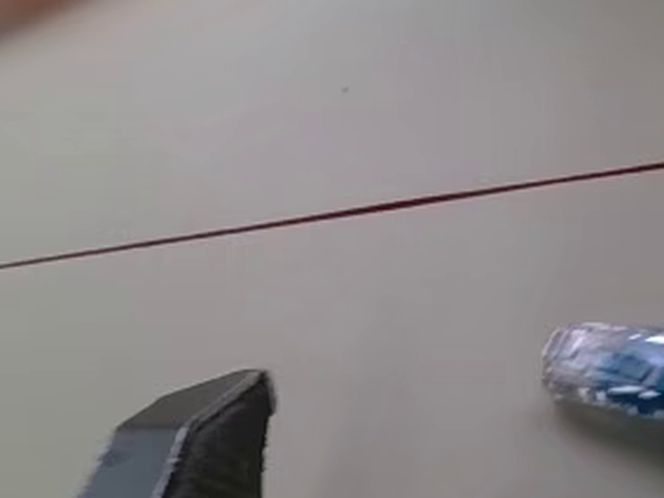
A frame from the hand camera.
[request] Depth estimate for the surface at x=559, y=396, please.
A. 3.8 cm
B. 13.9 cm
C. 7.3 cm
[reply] B
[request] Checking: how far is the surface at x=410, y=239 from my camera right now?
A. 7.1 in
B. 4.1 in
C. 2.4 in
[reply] A
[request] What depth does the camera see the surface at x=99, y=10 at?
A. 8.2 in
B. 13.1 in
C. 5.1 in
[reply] B
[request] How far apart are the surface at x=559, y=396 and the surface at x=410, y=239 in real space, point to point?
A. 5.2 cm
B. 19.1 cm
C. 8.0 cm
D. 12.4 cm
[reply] A
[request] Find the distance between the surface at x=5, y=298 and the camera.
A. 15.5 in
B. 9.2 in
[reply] B
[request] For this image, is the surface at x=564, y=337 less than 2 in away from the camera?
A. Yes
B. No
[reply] B
